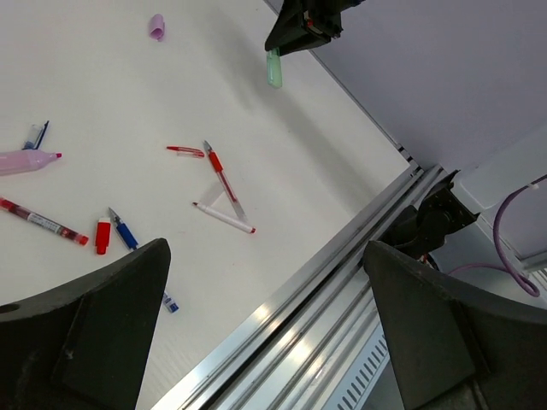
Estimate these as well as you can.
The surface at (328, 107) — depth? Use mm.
About 683 mm

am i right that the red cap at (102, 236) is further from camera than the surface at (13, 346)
Yes

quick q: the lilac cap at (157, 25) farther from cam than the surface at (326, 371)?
Yes

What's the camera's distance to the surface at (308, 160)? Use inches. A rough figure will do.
About 23 in

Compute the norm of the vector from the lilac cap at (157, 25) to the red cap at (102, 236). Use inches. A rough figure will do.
About 15 in

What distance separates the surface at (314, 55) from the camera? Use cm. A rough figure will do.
About 76 cm

